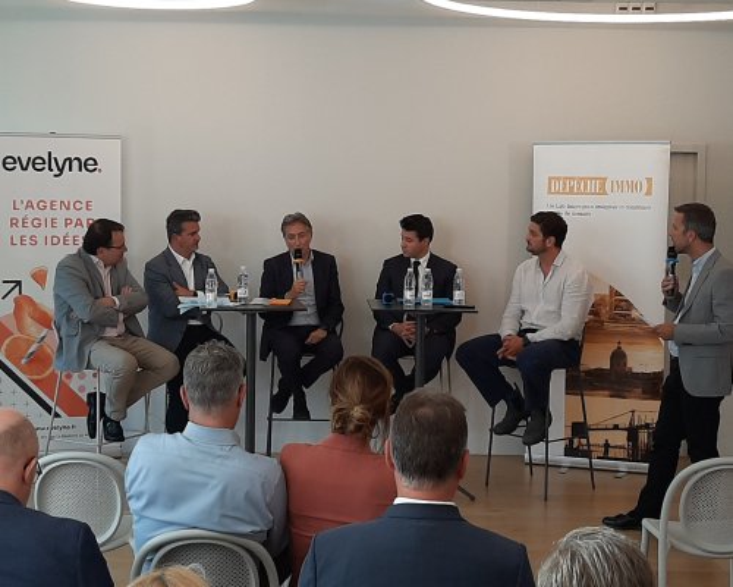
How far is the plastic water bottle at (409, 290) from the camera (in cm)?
677.3
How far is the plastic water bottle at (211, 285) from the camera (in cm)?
666.0
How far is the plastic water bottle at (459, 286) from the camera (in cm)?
674.4
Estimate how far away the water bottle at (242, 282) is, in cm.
633.2
